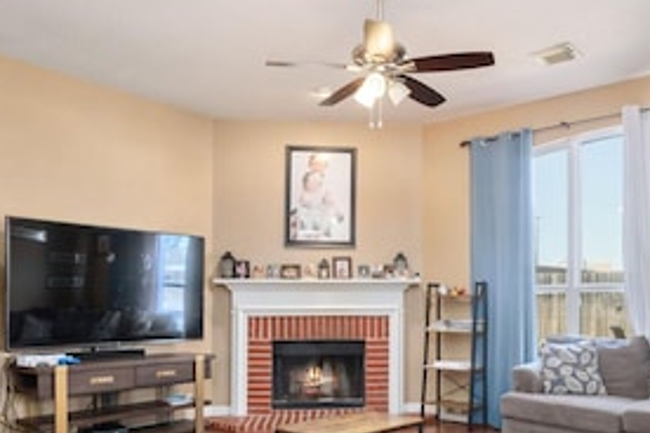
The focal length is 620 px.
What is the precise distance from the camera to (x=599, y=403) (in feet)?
12.7

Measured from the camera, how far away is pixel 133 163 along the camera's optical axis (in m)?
5.50

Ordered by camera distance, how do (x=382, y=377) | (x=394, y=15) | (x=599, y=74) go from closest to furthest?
(x=394, y=15) → (x=599, y=74) → (x=382, y=377)

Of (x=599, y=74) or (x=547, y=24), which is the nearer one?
(x=547, y=24)

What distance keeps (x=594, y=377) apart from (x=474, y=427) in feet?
4.46

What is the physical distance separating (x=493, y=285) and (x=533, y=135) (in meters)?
1.33

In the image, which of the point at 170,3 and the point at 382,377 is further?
the point at 382,377

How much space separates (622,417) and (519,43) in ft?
8.24

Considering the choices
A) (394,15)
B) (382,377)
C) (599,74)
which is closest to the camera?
(394,15)

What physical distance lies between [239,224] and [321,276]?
3.01ft

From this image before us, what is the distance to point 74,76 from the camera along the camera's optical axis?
5.18m

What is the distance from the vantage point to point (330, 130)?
20.1 ft

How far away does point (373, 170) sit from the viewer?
6.10 meters

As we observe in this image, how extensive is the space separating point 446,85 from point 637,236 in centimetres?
188

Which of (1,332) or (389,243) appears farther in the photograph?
(389,243)

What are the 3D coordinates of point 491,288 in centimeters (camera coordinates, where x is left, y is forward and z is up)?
(-149, 537, -65)

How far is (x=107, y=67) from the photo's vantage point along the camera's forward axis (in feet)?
16.3

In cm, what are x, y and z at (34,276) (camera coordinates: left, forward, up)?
(199, 451, -46)

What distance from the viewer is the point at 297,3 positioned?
3.81 meters

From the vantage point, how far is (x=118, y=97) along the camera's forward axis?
5463mm

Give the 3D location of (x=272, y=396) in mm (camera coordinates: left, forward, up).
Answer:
(482, 5741, -1721)

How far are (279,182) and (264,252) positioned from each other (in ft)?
2.22

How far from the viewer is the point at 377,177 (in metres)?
6.10
